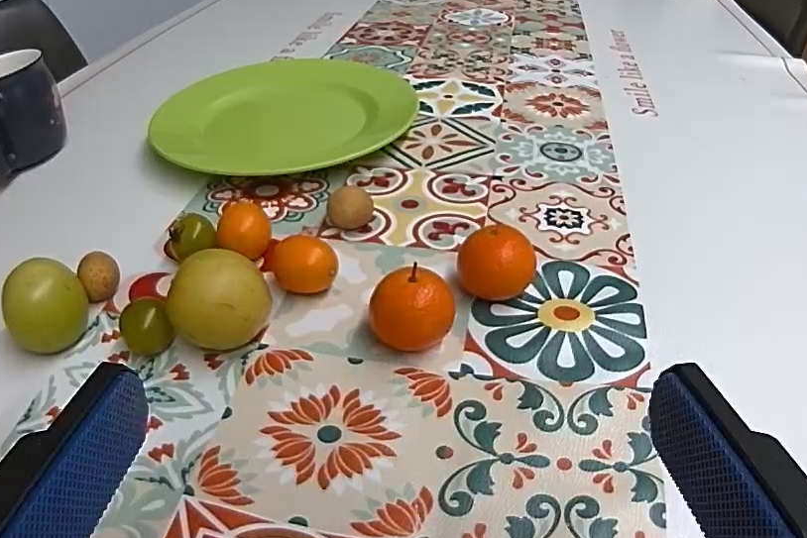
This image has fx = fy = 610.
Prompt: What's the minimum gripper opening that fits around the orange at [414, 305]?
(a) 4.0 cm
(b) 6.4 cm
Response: (a)

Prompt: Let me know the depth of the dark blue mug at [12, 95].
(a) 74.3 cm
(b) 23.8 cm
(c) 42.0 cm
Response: (c)

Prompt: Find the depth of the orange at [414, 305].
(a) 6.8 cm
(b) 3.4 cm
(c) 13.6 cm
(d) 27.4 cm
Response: (d)

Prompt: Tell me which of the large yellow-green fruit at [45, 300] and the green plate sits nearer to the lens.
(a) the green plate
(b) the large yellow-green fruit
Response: (b)

